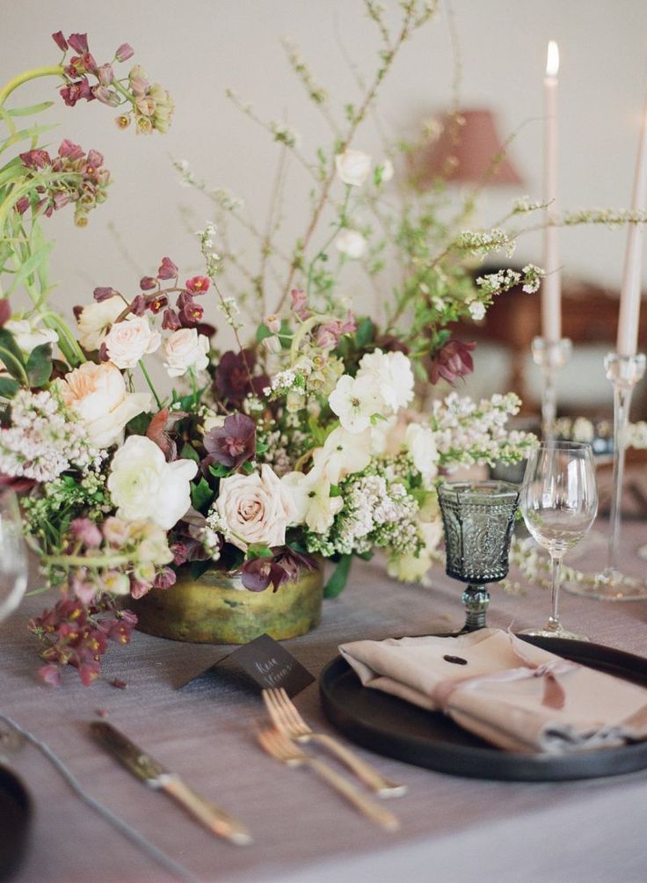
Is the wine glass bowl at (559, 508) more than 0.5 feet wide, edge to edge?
No.
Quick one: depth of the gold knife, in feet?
Roughly 3.5 feet.
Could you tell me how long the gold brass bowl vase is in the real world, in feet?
Roughly 0.6 feet.
